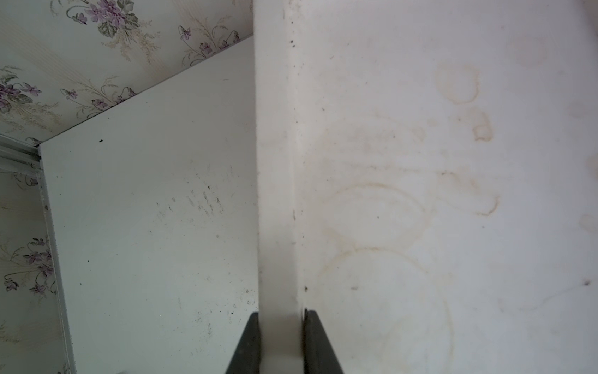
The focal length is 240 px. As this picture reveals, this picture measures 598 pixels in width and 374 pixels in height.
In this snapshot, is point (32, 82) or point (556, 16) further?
point (32, 82)

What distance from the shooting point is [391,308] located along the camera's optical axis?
4.44 inches

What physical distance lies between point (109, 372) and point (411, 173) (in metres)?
0.487

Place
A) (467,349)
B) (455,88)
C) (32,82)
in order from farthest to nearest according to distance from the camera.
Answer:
(32,82), (455,88), (467,349)

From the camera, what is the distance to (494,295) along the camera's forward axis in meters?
0.113

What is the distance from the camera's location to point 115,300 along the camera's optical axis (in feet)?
1.189

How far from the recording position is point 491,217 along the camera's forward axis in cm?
11.9

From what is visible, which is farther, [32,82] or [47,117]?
[47,117]

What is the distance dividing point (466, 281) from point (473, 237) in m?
0.020

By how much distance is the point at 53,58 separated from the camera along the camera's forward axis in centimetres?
35.6

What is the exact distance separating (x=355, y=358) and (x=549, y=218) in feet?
0.360

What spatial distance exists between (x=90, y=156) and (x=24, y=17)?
20.3cm

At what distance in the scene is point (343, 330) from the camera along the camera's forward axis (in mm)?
112

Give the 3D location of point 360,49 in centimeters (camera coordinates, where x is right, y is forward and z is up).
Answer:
(3.4, 13.7, 7.3)

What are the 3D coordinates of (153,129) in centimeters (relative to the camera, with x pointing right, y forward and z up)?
(-27.0, 42.5, 10.0)

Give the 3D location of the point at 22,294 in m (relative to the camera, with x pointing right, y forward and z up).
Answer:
(-0.471, 0.374, -0.172)

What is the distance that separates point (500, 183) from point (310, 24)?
0.419ft

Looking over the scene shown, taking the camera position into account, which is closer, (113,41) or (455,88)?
(455,88)

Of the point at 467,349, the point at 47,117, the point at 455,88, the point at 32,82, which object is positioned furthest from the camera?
the point at 47,117

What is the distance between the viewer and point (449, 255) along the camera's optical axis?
11.6cm

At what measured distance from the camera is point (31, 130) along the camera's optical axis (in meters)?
0.429

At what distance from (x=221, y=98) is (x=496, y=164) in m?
0.414

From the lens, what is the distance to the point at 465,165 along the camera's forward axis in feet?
0.406
